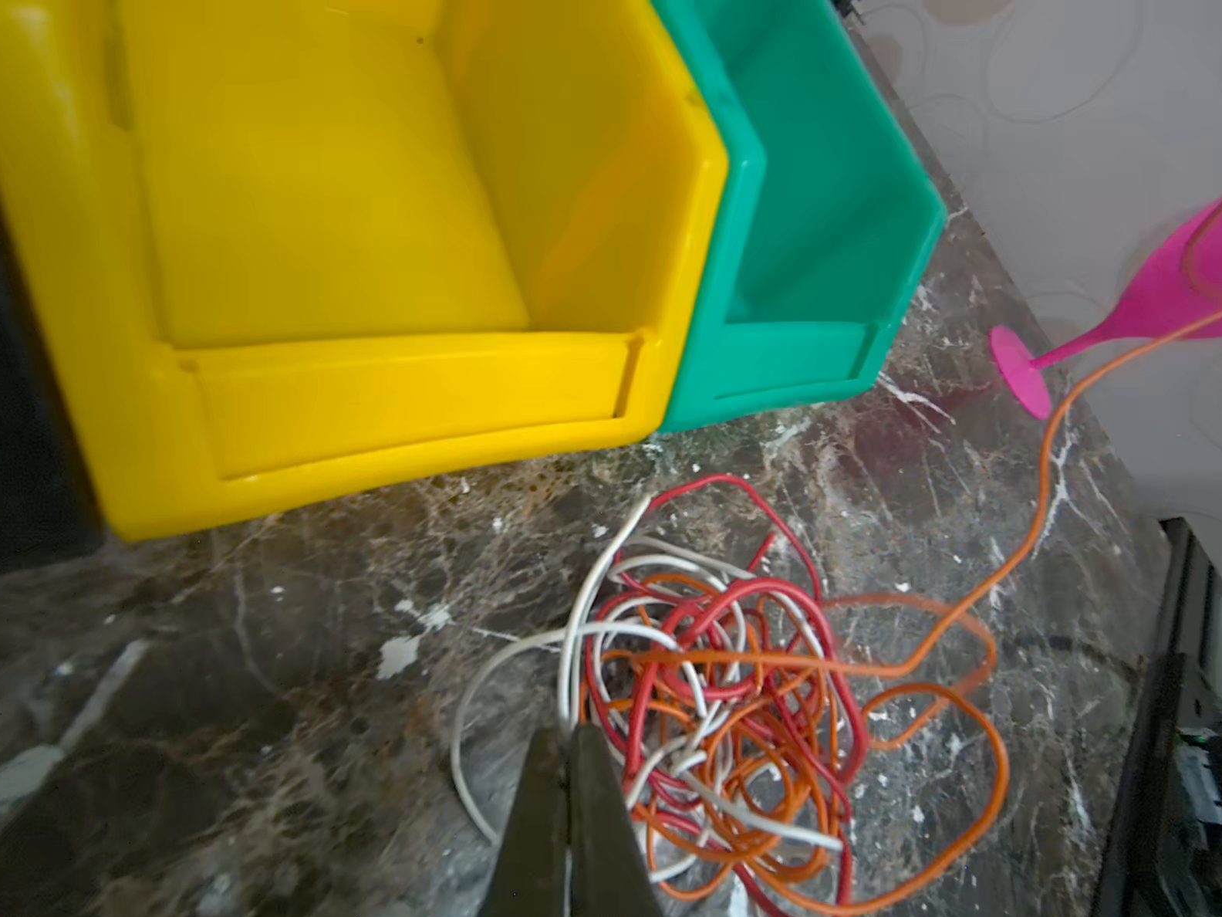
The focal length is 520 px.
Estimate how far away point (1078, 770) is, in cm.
25.1
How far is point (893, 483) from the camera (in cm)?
25.5
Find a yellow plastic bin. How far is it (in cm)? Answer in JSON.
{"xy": [362, 220], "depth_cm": 15.5}
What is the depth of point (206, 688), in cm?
10.4
